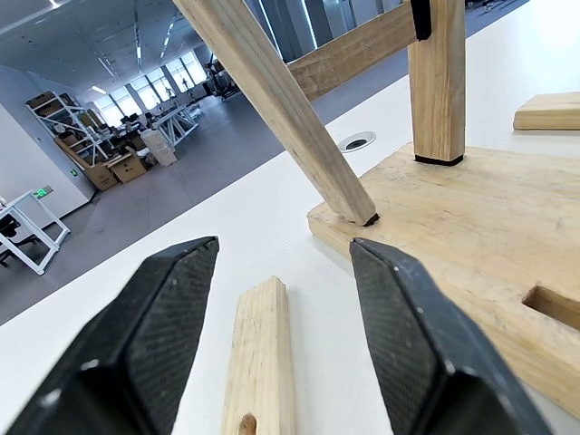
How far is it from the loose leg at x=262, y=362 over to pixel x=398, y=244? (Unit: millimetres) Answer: 112 mm
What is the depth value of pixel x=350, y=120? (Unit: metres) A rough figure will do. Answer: 0.48 m
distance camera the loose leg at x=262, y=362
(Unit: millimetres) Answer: 158 mm
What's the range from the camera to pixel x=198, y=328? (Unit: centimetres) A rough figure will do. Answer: 8 cm
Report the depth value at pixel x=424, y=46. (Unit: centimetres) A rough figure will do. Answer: 20 cm
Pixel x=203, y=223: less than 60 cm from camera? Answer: yes
